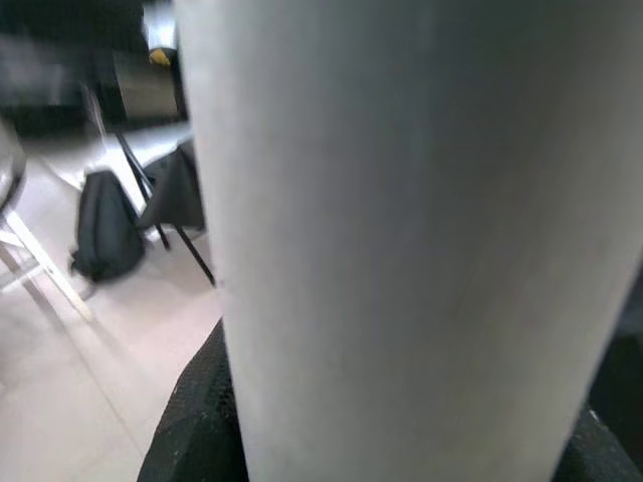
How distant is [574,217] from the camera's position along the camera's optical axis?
4.5 centimetres

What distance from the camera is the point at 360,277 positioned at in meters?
0.048

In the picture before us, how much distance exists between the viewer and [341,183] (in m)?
0.045

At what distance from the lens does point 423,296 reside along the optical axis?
4.7cm

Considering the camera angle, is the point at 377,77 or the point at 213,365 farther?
the point at 213,365

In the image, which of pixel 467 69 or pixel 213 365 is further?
pixel 213 365

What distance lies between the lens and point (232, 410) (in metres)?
0.064

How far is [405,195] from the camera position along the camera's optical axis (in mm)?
43

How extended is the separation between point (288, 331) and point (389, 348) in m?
0.013

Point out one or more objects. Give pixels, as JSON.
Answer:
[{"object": "black backpack", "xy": [99, 235]}]

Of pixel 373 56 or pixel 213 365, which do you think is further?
pixel 213 365

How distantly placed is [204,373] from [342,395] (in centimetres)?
2.5

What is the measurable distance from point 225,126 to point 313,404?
0.128ft

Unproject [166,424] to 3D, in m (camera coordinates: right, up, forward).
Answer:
(-0.024, -0.028, 0.061)

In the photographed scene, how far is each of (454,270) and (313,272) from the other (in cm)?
1.6

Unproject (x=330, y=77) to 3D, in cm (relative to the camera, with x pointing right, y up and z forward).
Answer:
(0.1, 1.6, 4.1)

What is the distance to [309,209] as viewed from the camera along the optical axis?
4.7 cm

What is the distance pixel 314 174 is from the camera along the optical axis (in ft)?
0.148
